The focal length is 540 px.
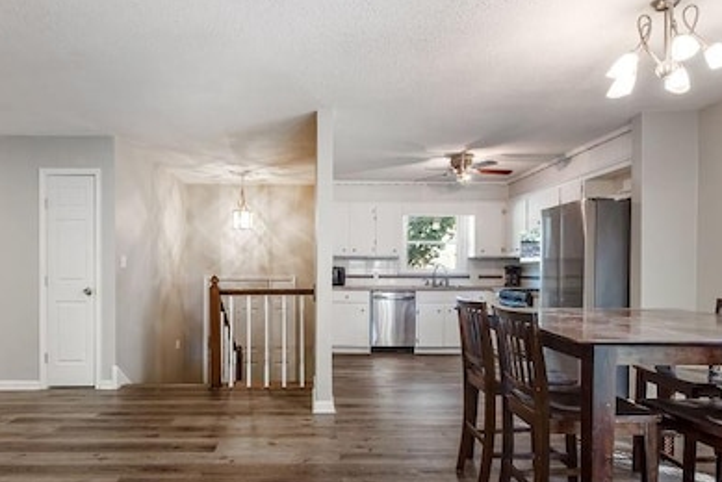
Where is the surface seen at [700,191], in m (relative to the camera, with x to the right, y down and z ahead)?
(2.66, -0.36, 4.59)

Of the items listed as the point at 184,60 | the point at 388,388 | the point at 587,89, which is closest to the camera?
the point at 184,60

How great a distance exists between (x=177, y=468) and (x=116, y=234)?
2.84 metres

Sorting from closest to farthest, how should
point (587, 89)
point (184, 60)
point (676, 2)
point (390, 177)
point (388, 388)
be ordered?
point (676, 2) → point (184, 60) → point (587, 89) → point (388, 388) → point (390, 177)

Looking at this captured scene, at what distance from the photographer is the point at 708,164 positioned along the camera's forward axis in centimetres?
453

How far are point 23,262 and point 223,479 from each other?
134 inches

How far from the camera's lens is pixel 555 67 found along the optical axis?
354 centimetres

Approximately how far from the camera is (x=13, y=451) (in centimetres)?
302

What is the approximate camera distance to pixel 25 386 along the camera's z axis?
15.4 feet

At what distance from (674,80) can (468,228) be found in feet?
16.0

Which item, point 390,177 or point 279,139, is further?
point 390,177

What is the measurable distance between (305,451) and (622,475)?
1.77 meters

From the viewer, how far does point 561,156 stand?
610cm

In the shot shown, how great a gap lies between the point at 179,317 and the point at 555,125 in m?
5.13

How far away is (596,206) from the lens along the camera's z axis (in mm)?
4789

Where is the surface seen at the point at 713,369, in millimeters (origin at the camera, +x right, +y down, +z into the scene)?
(1961, 741, 3173)

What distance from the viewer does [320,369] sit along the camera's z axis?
13.7 ft

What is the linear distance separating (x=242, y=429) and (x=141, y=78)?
2.48 metres

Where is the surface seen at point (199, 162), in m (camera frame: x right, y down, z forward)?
(-1.88, -0.90, 6.12)

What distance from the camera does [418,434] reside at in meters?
3.62

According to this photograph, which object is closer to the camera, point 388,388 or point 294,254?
point 388,388

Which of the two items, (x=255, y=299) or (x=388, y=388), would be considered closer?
(x=388, y=388)

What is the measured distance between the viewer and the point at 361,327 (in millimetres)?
6965
